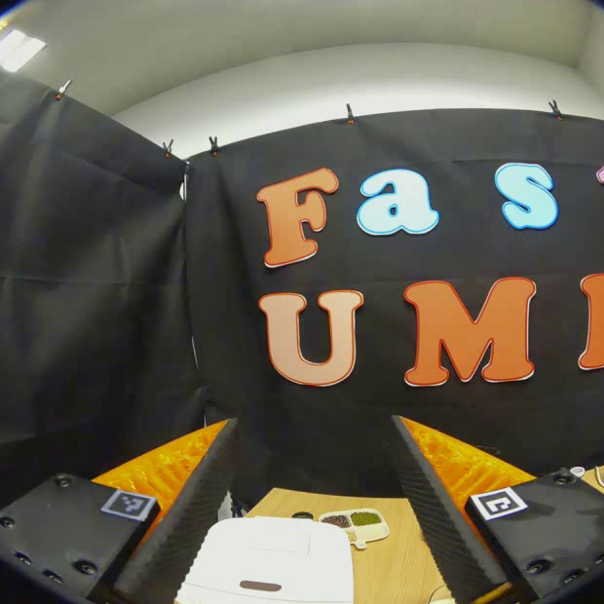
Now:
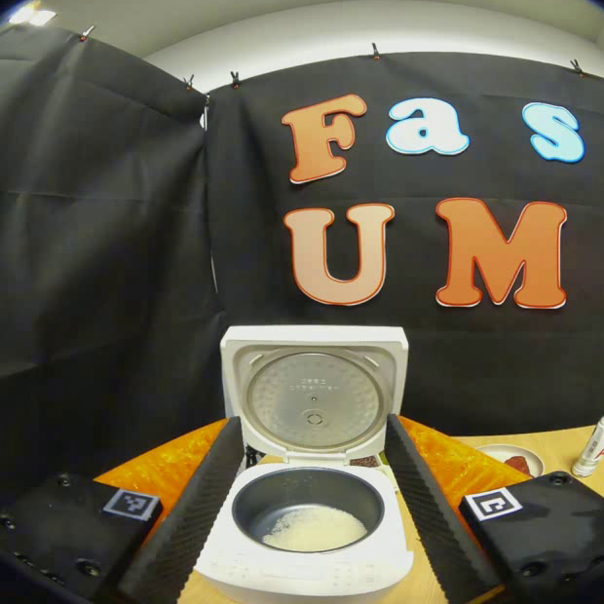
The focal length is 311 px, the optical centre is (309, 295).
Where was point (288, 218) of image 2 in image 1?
[263, 302]
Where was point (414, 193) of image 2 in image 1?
[383, 277]
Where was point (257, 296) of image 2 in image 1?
[236, 373]
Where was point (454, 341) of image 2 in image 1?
[423, 415]
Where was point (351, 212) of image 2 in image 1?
[322, 299]
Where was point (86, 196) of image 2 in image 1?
[69, 279]
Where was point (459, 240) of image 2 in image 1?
[426, 324]
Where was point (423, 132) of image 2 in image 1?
[393, 210]
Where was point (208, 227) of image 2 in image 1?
[188, 303]
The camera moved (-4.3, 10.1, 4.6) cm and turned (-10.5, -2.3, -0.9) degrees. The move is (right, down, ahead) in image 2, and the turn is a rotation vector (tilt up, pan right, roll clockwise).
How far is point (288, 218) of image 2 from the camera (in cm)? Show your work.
Match in image 1: (263, 302)
Lens distortion: too large to triangulate
Depth by eye ~ 93.2 cm
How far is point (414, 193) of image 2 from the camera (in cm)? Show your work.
Match in image 1: (383, 277)
Lens distortion: too large to triangulate
Depth by eye ~ 75.4 cm
